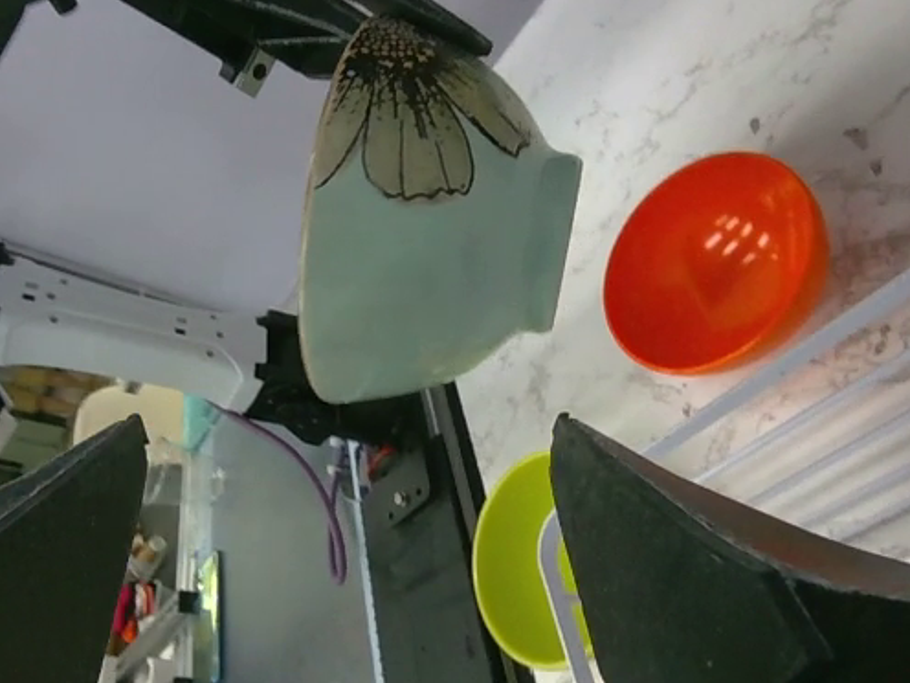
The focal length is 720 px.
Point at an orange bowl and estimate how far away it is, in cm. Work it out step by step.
Position in the image: (716, 274)
Edge pixels: (607, 318), (819, 212)
Size in pixels = √((819 - 607)² + (318 - 212)²) = 237 px
Physical size ≈ 11.1 cm
Depth = focal length · physical size / size in pixels = 720 · 11.1 / 237 = 33.7 cm
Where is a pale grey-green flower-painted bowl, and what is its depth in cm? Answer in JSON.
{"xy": [439, 210], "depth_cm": 18.2}
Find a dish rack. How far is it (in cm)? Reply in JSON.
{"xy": [810, 480], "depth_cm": 32.7}
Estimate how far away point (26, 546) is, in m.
0.095
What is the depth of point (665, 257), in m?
0.387
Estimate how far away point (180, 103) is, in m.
0.739
